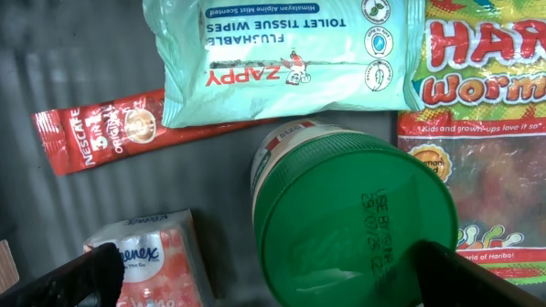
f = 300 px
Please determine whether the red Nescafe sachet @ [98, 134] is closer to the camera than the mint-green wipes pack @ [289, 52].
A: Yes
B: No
B
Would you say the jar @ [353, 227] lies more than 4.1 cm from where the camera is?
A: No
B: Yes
B
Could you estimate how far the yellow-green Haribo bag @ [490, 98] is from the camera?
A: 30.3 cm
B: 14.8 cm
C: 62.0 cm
B
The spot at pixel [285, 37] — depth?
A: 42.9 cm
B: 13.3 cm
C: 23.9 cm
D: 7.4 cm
B
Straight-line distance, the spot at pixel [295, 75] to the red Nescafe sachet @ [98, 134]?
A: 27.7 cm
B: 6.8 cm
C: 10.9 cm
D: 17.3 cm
C
